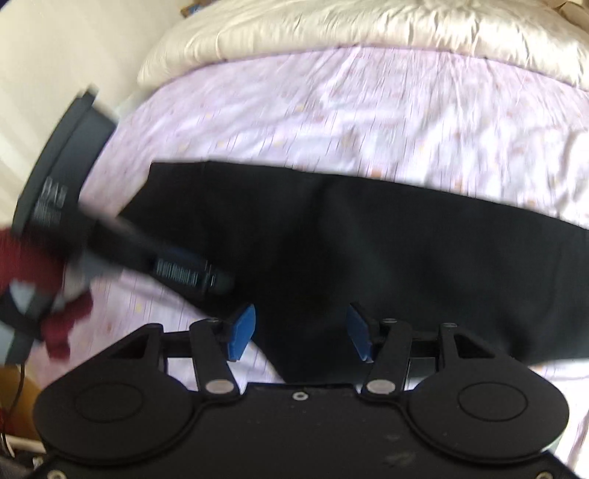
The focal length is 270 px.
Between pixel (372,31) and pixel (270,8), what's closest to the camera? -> Pixel (372,31).
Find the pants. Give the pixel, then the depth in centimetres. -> (368,240), 21 cm
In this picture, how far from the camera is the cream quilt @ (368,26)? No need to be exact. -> 37 cm.
